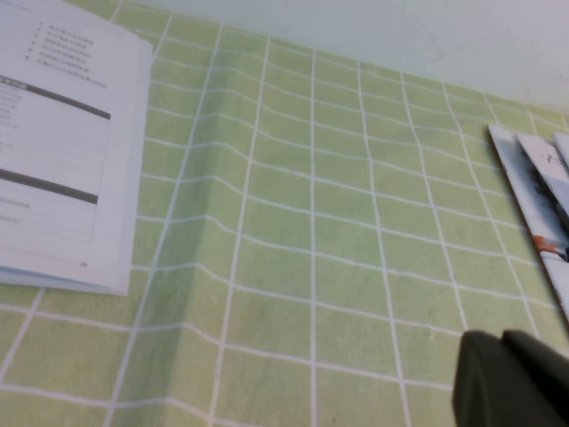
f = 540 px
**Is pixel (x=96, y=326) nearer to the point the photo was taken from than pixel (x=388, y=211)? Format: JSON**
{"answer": true}

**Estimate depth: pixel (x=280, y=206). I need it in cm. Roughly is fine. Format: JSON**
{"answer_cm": 38}

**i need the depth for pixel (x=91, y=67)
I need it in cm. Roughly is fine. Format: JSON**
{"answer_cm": 42}

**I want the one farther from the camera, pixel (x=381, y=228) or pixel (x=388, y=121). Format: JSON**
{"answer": "pixel (x=388, y=121)"}

